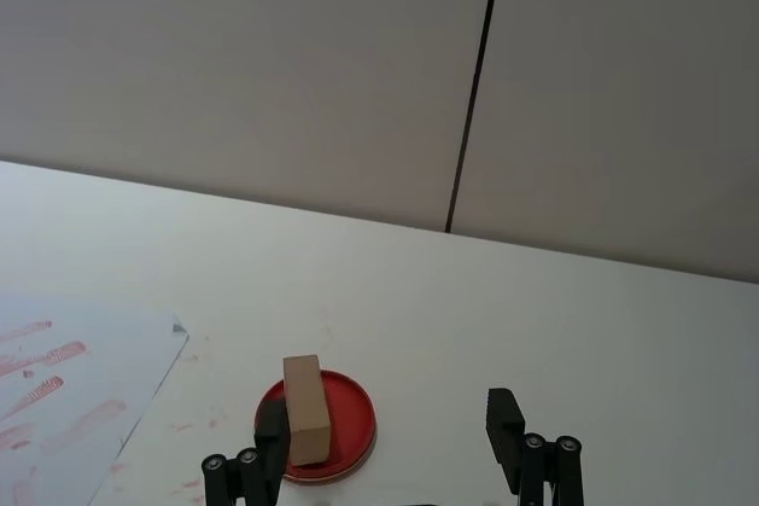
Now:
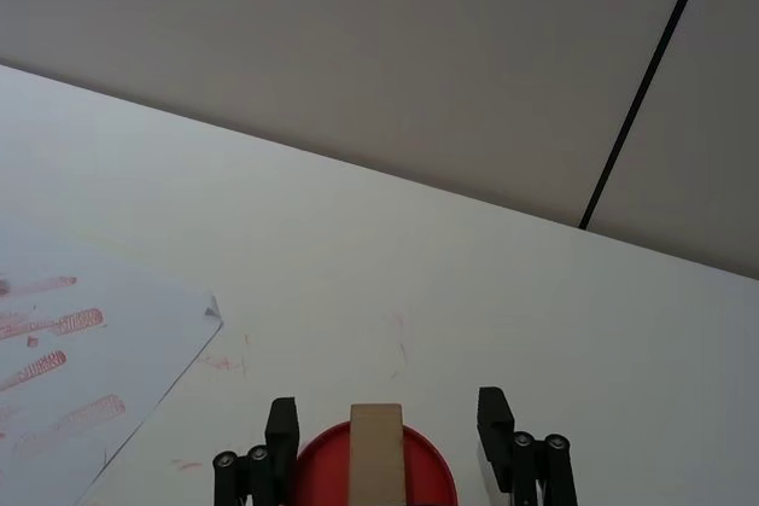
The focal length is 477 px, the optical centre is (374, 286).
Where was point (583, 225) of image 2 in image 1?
[448, 228]
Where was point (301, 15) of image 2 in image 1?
[209, 93]
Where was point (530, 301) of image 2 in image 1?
[417, 284]
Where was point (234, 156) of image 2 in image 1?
[164, 209]
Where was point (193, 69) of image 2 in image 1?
[113, 141]
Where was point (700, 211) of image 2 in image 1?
[521, 207]
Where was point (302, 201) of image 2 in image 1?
[230, 237]
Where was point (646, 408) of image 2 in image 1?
[503, 341]
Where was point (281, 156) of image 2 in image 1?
[205, 204]
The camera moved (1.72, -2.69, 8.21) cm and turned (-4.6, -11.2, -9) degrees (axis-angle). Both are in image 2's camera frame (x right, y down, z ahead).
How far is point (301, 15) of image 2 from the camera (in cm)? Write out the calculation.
Match in image 1: (209, 93)
Lens distortion: small
With the camera's turn undone = (209, 93) rotated by (4.6, 11.2, 9) degrees = (338, 40)
Disparity in x = 338 - 301 = 37 px
Pixels from centre = 338 - 374 = -36 px
Depth = (focal length * move right - pixels from centre * move ahead) / disparity = (477 * 1.72 - (-36) * 8.21) / 37 = (820.44 - (-295.56)) / 37 = 1116 / 37 = 30.2 cm
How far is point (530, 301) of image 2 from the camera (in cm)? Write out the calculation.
Match in image 1: (417, 284)
Lens distortion: small
With the camera's turn undone = (417, 284) rotated by (4.6, 11.2, 9) degrees = (517, 259)
Disparity in y = 259 - 301 = -42 px
Pixels from centre = 259 - 286 = -27 px
Depth = (focal length * move down - pixels from centre * move ahead) / disparity = (477 * (-2.69) - (-27) * 8.21) / (-42) = (-1283.13 - (-221.67)) / (-42) = -1061.46 / (-42) = 25.3 cm
